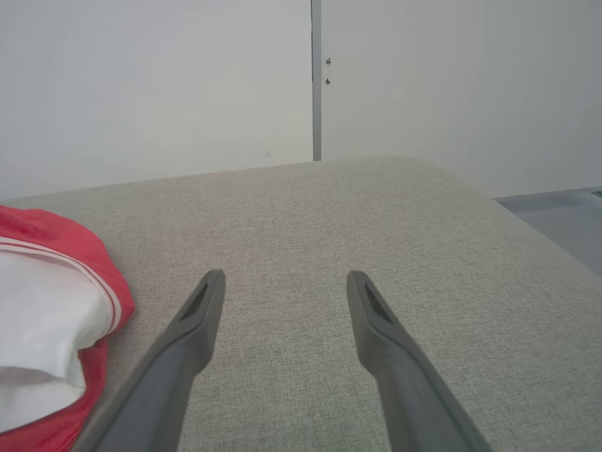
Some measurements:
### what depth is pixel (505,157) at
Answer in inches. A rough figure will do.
36 in

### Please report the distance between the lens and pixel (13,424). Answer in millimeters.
133 mm

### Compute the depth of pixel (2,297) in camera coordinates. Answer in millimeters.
149 mm

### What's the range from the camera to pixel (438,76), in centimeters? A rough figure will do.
74 cm

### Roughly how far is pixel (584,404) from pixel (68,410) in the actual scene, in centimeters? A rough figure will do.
29 cm

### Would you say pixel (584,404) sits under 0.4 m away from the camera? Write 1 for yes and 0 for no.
1

